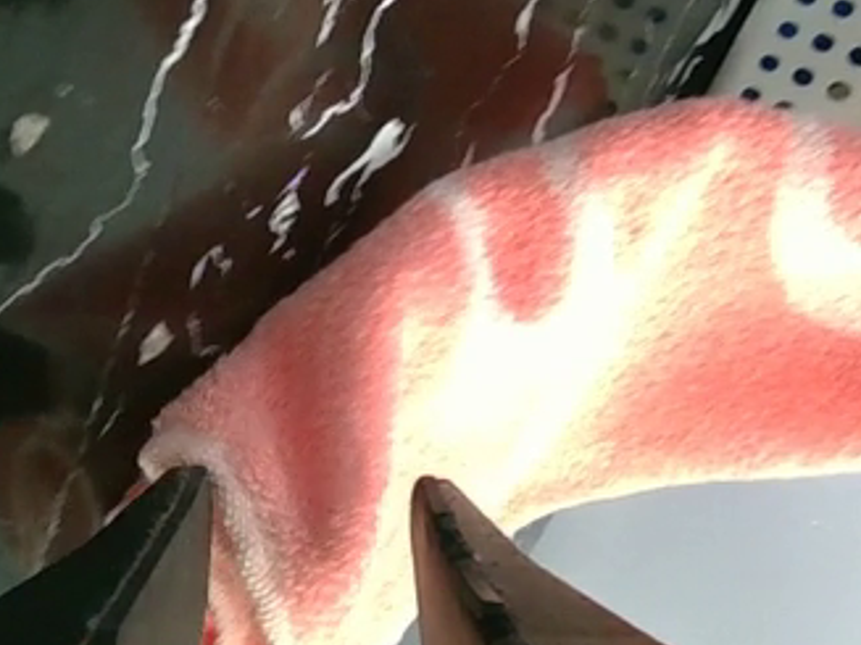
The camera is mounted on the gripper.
The left/right gap between the gripper fingers and the pink towel located at column 683, row 293 measures 0.071 m right.
The forward distance from the fingertips along the approach axis to the pink towel located at column 683, row 293 is 0.057 m.
